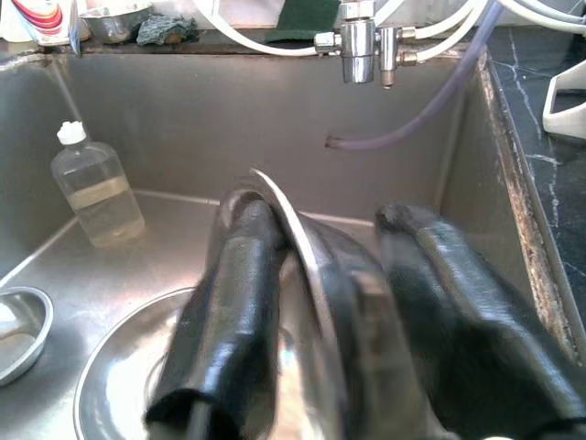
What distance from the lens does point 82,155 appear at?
443 mm

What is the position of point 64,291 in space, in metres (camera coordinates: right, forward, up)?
(-0.283, 0.449, -0.099)

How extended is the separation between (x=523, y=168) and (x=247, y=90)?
1.047ft

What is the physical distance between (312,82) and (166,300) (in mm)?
287

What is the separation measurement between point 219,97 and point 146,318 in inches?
10.49

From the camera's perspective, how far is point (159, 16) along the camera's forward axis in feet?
1.496

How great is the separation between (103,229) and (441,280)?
522mm

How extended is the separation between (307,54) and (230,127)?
141 millimetres

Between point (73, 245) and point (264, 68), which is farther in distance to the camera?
point (73, 245)

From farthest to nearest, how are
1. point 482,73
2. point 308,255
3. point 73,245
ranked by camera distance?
1. point 73,245
2. point 482,73
3. point 308,255

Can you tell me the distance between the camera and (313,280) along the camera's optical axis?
0.250 feet

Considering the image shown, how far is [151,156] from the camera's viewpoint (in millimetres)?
532

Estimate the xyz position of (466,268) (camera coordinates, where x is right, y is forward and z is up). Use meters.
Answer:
(0.030, 0.063, -0.010)

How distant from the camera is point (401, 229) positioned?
3.14 inches

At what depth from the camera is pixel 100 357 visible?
0.353m

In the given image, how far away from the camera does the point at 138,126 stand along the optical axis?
0.506 metres

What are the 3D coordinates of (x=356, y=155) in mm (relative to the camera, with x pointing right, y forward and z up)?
(74, 429, 65)

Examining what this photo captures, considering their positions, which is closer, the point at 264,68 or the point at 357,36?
the point at 357,36

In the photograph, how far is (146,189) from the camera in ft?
1.875

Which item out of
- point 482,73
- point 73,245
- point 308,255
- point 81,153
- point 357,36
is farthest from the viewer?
point 73,245

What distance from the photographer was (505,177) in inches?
7.21

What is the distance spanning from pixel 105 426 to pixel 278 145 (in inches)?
13.25
